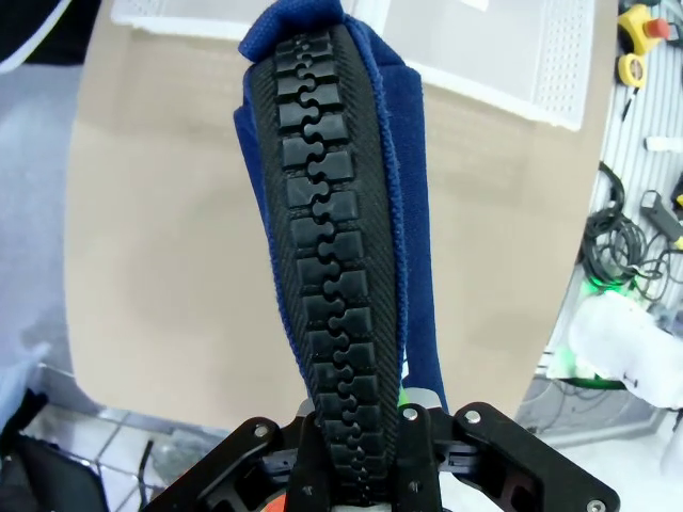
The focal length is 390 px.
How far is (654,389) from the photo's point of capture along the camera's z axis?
1.415 ft

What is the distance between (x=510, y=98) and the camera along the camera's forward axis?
0.290m

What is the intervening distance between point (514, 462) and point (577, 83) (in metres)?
0.366

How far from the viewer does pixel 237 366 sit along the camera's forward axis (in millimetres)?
408

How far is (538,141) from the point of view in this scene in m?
0.386

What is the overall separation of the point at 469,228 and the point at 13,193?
156.5cm

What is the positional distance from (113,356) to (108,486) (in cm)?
173.2

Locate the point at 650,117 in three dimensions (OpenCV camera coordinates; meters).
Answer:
(0.590, -0.279, 0.539)

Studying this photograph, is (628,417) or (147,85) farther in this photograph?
(628,417)

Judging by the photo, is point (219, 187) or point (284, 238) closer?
point (284, 238)

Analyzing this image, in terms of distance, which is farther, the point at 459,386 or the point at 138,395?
the point at 459,386

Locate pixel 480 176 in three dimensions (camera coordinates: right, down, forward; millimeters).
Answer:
(145, -91, 388)

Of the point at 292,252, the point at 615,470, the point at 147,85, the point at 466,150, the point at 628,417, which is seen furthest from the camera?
the point at 628,417

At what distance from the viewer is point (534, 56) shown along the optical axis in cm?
35.2

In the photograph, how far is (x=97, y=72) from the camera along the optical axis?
293 mm

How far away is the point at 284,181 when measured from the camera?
0.074 m

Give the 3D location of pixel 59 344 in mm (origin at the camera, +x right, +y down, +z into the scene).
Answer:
(-1178, 337, 1270)

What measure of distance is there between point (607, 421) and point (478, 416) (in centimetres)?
253.1

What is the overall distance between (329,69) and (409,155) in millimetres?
79

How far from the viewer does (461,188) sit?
388mm

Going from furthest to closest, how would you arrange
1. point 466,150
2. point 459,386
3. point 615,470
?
point 615,470
point 459,386
point 466,150

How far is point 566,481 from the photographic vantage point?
76 mm

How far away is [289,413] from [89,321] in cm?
25.8
